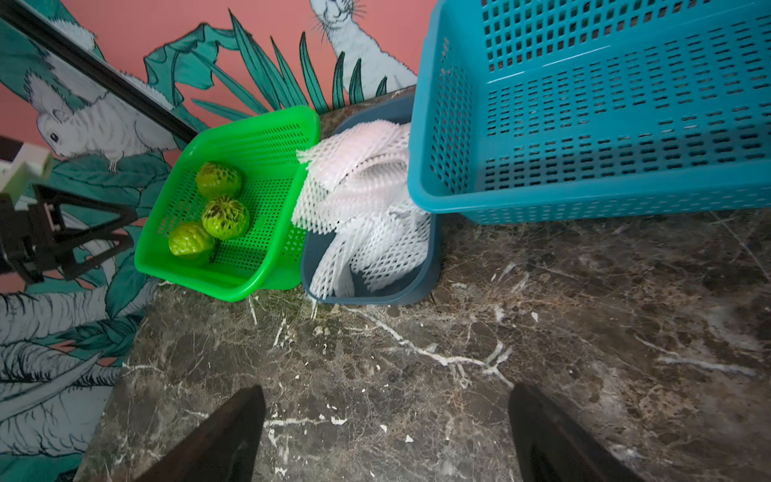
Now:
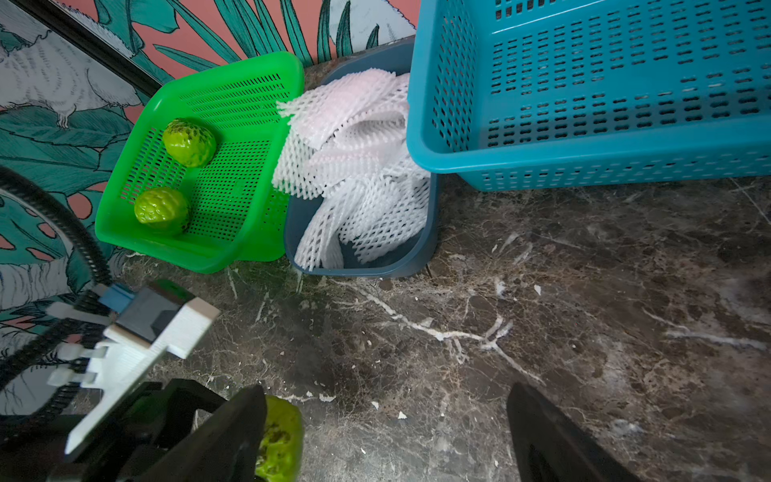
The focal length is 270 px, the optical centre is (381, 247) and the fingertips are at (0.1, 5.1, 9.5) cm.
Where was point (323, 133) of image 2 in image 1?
[335, 178]
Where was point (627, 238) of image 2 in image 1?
[617, 268]
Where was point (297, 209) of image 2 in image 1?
[312, 243]
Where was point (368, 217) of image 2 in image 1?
[376, 249]
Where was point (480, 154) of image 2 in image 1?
[474, 197]
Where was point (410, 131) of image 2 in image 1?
[411, 176]
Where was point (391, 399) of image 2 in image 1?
[399, 422]
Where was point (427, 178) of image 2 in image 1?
[429, 214]
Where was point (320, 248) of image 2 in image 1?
[333, 278]
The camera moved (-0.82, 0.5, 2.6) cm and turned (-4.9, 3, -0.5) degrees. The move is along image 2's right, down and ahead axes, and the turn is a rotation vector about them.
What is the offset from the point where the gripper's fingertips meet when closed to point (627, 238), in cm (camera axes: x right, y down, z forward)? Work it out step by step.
In image 1: (617, 268)
Lens distortion: small
Without the rotation = (617, 268) rotated by (4.9, -3, 0.5) degrees = (592, 246)
Parallax in x = 592 − 627 = -35 px
Pixels from centre = 592 − 381 = 211 px
Depth = (focal length × move right − pixels from centre × move ahead) ÷ parallax = (270 × (-0.82) − 211 × 2.6) ÷ (-35) = (-221.4 − 548.6) ÷ (-35) = -770 ÷ (-35) = 22.0 cm
Right of the camera = (x − centre x) × depth ÷ focal length = (627 − 381) × 22.0 ÷ 270 = 20.0 cm
Down from the camera = (y − centre y) × depth ÷ focal length = (238 − 247) × 22.0 ÷ 270 = -0.7 cm
From the fingertips = (right, down, depth) − fingertips = (20.0, -0.7, 22.0) − (0.1, 5.1, 9.5) = (19.9, -5.8, 12.5) cm
Would the fingertips close on that exact spot? no
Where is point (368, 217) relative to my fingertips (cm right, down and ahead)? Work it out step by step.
In image 1: (376, 249)
Lens distortion: small, but non-square pixels can throw off triangulation
Depth ≈ 26.2 cm
Right of the camera ≈ -1.3 cm
Down from the camera ≈ -2.7 cm
From the fingertips = (right, down, depth) − fingertips = (-1.3, -2.7, 26.2) − (0.1, 5.1, 9.5) = (-1.4, -7.8, 16.7) cm
Would the fingertips close on that exact spot? no
